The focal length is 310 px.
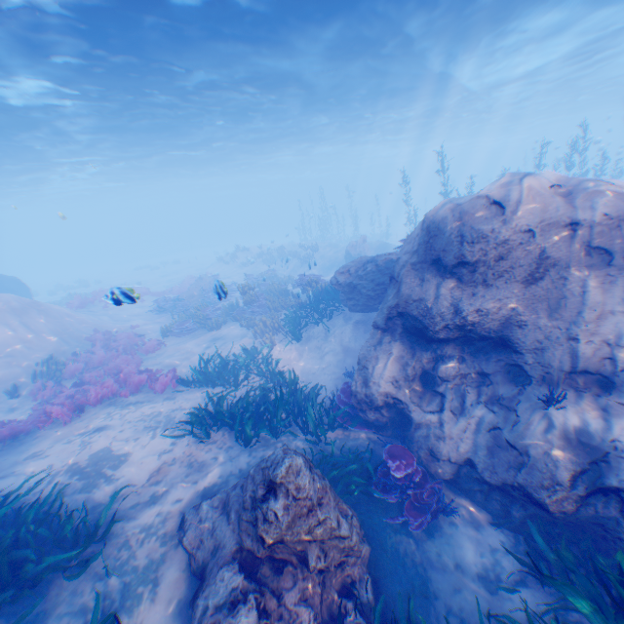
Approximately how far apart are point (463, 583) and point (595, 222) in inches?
271

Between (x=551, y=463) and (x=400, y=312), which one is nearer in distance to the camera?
(x=551, y=463)

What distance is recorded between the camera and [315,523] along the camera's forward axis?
4535 millimetres

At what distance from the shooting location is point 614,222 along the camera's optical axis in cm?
581

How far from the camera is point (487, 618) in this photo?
14.5 ft

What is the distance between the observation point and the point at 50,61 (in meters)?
12.8

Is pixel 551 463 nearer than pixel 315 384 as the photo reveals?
Yes

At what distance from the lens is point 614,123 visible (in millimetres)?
64688

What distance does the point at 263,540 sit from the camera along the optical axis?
14.7 ft

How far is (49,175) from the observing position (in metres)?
33.5

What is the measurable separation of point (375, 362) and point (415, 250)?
3025 mm

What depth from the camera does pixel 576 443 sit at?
5.23 metres

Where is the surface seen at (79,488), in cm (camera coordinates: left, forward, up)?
(514, 690, -391)

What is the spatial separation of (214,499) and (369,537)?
3084 mm

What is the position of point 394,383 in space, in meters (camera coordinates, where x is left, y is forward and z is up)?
(-2.06, 7.79, -1.79)

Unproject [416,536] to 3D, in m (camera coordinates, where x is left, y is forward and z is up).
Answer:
(-2.05, 6.09, -4.39)

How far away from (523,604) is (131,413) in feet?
33.2

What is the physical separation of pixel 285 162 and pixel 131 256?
50.1 meters

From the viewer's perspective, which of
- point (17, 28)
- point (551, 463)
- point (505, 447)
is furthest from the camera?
point (17, 28)

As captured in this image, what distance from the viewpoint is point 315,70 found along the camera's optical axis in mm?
17438

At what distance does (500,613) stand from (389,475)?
103 inches

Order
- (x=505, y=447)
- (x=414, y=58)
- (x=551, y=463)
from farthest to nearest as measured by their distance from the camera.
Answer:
(x=414, y=58) → (x=505, y=447) → (x=551, y=463)

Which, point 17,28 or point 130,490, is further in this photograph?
point 17,28
